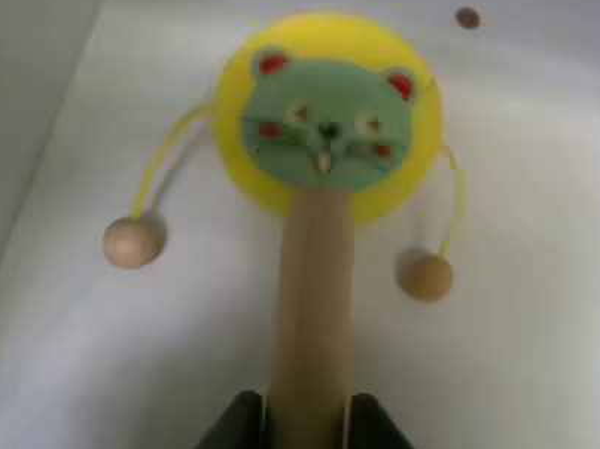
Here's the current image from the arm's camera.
Give your best guess for how wide the small wooden bead at 130,241 is.
Options: 25mm | 12mm
Answer: 12mm
Tell me: the small wooden bead at 130,241 or the wooden handle at 311,345, which is nearer the camera?
Options: the wooden handle | the small wooden bead
Answer: the wooden handle
